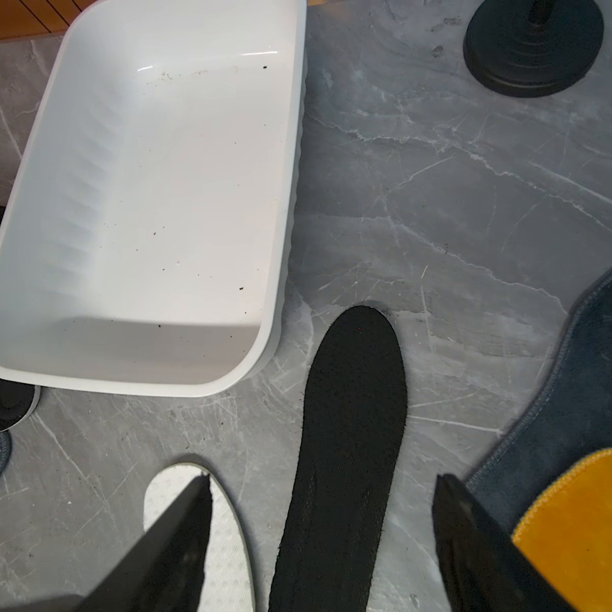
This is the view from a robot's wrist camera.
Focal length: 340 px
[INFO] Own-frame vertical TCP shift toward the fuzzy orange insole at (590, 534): down
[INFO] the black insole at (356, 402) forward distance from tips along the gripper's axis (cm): 14.3
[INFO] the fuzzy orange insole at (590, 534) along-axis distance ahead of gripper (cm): 7.2
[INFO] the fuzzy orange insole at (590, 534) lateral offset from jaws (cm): 16.9 right
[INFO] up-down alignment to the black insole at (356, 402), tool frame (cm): 9.8 down
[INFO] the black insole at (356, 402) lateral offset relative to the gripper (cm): 2.3 right
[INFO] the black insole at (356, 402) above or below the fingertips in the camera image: above
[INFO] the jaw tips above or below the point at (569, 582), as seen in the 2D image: above
